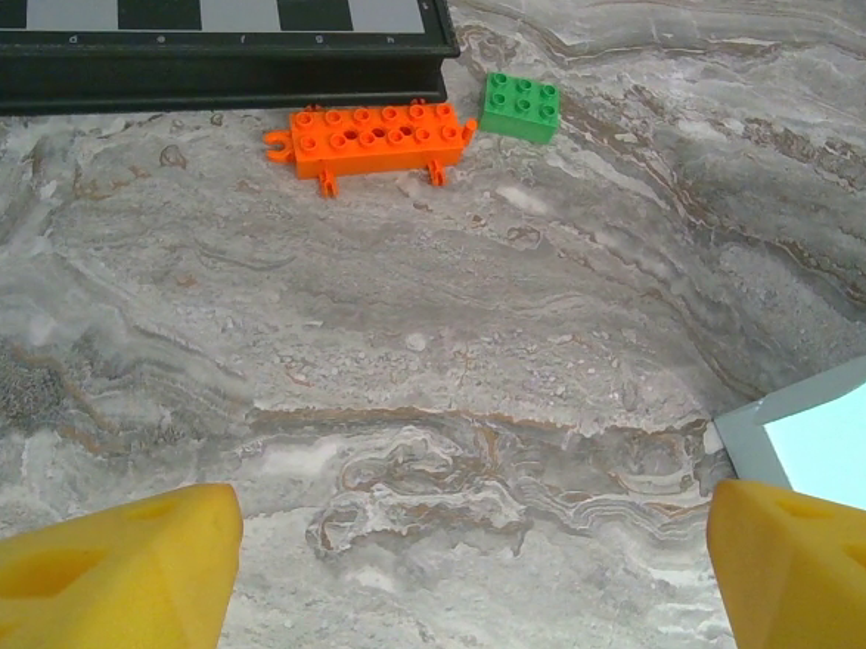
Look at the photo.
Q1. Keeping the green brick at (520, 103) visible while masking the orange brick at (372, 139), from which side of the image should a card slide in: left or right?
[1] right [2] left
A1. 2

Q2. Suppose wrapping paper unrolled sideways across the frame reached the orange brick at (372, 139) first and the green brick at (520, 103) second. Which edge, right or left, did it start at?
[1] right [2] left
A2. 2

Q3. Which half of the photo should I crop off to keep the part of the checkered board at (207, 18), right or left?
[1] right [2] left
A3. 1

